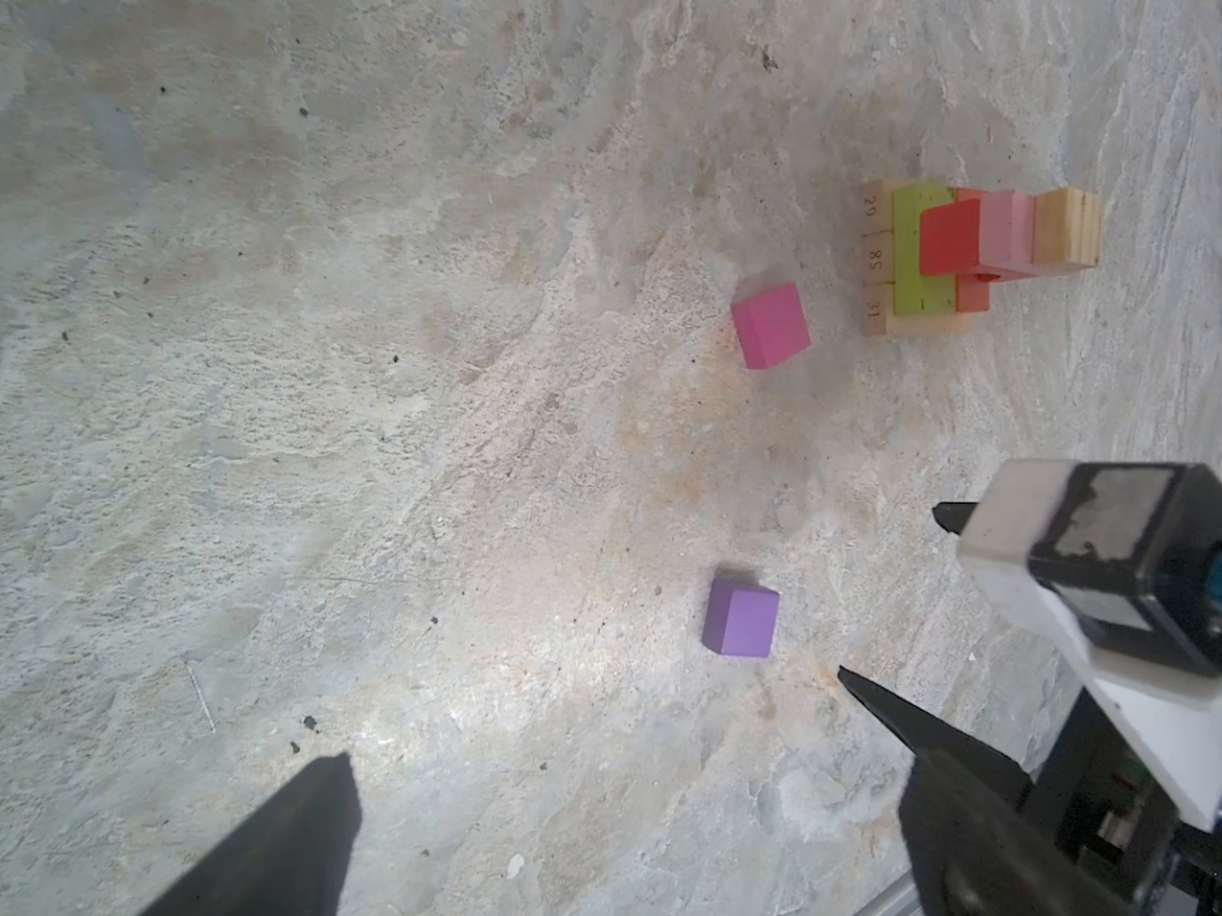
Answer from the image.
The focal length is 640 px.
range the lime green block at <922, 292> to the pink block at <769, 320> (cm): 9.1
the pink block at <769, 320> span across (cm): 3.4
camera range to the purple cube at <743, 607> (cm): 29.5
